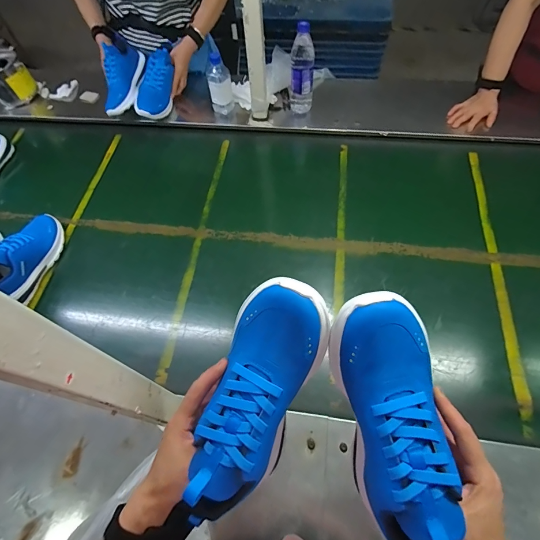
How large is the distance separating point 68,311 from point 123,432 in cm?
33.3

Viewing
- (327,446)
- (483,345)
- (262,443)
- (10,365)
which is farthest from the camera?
(483,345)

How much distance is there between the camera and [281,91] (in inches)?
43.49

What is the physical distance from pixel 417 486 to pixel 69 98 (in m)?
1.48

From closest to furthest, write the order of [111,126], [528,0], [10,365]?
1. [10,365]
2. [528,0]
3. [111,126]

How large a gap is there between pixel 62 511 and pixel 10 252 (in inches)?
21.25

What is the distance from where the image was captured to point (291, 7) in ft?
6.53

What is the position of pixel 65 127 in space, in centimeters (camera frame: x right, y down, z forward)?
(-72.4, -50.3, 119.8)

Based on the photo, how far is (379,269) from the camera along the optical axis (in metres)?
0.79

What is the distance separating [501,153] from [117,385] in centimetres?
123.8

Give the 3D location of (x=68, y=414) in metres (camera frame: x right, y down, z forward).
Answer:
(-0.381, 0.274, 0.642)

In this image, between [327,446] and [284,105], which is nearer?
[327,446]

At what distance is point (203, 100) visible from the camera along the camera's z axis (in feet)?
3.94

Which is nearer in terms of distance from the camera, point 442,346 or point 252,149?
point 442,346

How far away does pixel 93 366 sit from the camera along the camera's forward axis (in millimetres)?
284

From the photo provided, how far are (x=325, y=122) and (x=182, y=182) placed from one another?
48.7 centimetres

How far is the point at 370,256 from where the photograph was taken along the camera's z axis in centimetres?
80.8

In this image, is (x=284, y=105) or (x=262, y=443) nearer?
(x=262, y=443)

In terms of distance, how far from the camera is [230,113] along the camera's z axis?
1091 mm

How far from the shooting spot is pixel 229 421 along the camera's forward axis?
0.30 meters

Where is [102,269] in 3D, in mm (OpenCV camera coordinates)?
(-420, -1, 848)

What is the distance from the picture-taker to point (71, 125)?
46.97 inches

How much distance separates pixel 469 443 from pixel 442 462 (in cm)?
5.3
